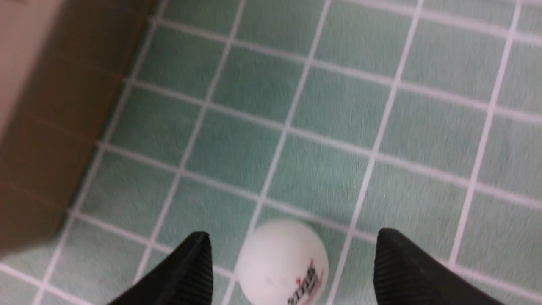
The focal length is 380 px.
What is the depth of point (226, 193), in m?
0.20
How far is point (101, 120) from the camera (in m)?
0.21
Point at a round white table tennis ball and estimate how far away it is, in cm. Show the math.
Location: (283, 264)
Edge pixels: (237, 262), (328, 262)
Apparent size = 328 - 237 = 91 px
Actual size: about 3.8 cm
Distance = focal length * actual size / apparent size = 380 * 3.8 / 91 = 15.9 cm
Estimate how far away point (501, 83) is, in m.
0.19
